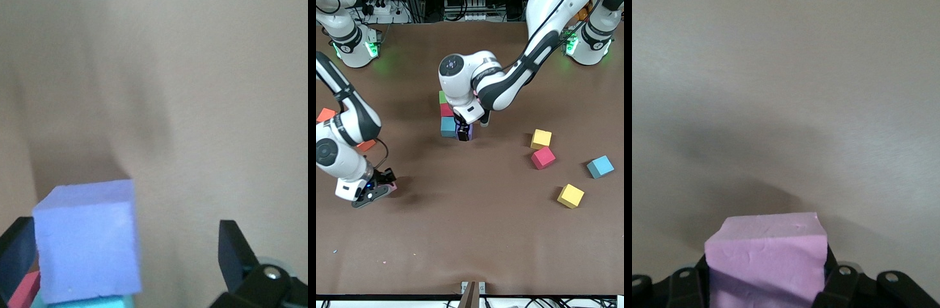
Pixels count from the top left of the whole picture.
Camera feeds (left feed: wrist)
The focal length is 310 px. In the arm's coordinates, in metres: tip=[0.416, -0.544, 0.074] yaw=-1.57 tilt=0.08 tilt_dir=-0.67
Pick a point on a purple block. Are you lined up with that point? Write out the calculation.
Purple block: at (87, 240)
Spot straight below the gripper: (127, 235)
Error right in the image: about -0.020 m
Error up in the image: about 0.001 m
Image right, in the arm's axes = (cos(yaw), sin(yaw)) = (cos(-1.57), sin(-1.57)) = (0.001, -1.000)
Image up, in the arm's axes = (-sin(yaw), cos(yaw)) = (1.000, 0.001)
Move = error right * image right + error up * image up = -0.020 * (0.001, -1.000) + 0.001 * (1.000, 0.001) = (0.001, 0.020) m
New position = tip + move = (0.416, -0.544) + (0.001, 0.020) = (0.417, -0.524) m
Distance to move = sqrt(0.001^2 + 0.020^2) = 0.02002 m
Lined up (within 0.02 m)? 0.02002 >= 0.02, so no
